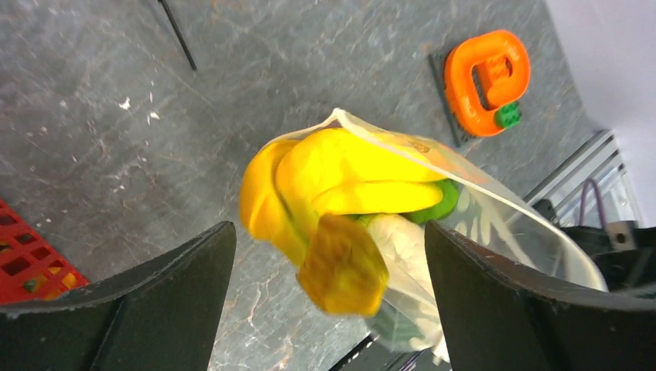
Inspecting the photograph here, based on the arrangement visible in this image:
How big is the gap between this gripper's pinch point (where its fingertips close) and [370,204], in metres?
0.059

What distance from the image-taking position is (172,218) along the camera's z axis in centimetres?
31.9

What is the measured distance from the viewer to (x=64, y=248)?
28.6 cm

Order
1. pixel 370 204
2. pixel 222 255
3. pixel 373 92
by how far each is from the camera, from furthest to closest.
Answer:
pixel 373 92, pixel 370 204, pixel 222 255

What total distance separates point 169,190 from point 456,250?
0.287 metres

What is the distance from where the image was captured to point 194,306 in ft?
0.339

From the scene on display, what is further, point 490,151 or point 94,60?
point 490,151

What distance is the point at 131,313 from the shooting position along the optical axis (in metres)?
0.071

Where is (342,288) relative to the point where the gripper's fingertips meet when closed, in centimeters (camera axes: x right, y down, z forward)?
(0.6, 3.2, 1.7)

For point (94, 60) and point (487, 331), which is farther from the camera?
point (94, 60)

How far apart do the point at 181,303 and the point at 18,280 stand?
0.179 metres

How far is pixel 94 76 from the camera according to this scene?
0.964ft

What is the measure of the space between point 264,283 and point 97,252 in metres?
0.156

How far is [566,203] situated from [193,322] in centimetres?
61.4

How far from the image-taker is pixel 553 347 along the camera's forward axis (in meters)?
0.062

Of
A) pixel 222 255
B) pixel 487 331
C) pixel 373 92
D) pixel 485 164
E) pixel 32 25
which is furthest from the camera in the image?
pixel 485 164

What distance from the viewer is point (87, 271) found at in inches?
11.53

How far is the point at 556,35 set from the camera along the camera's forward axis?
537 mm

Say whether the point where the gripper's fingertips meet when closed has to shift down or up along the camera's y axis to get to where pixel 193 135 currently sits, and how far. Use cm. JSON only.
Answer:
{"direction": "up", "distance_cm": 6.8}

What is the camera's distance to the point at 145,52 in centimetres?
30.9

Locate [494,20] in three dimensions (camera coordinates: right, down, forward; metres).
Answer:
(0.234, -0.241, 0.481)

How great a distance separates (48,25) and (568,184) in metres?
0.697

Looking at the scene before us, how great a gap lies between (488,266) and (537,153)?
0.512 m

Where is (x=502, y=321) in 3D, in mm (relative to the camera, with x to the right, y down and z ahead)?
(41, 33, 80)

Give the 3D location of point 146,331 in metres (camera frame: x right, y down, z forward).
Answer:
(-0.043, 0.034, 0.077)

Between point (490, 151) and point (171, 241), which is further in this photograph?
point (490, 151)

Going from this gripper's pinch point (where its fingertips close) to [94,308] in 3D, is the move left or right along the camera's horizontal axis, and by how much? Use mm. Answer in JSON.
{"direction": "left", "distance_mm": 42}
